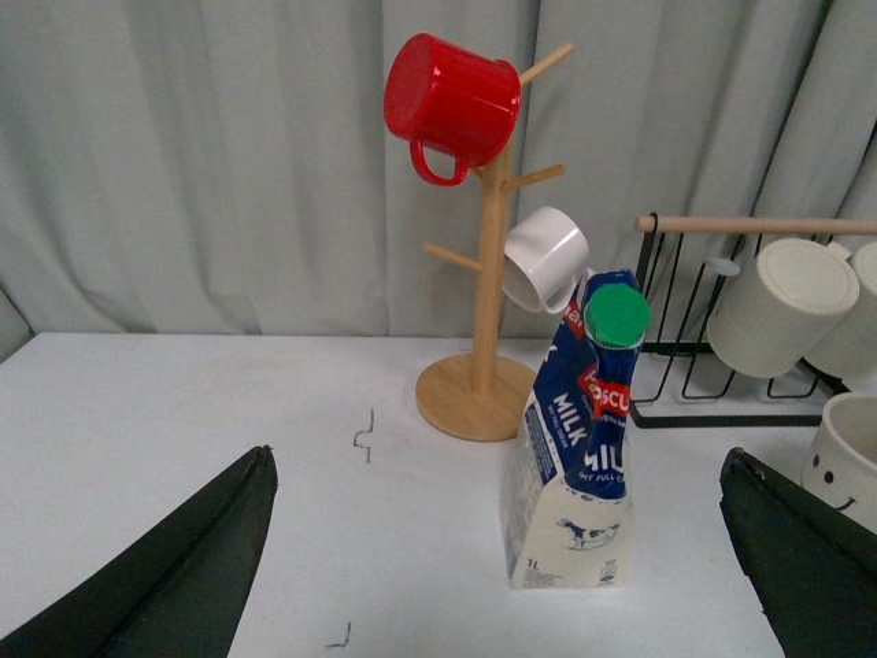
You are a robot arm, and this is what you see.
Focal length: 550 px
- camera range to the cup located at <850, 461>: 35 cm
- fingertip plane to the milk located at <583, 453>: 14 cm
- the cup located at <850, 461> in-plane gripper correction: 26 cm to the right, then 17 cm down
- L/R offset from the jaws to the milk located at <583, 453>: 7 cm to the right
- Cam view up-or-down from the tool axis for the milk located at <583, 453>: down
